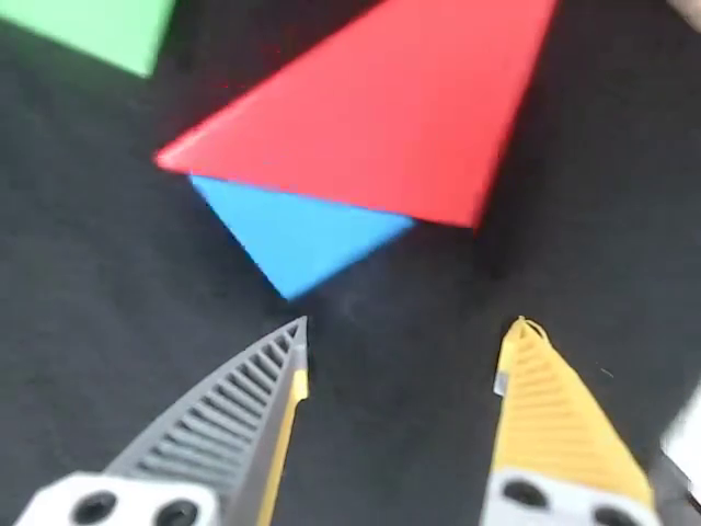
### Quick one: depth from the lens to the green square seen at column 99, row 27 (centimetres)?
9.5

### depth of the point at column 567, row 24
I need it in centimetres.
11.1

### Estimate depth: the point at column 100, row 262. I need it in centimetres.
11.4

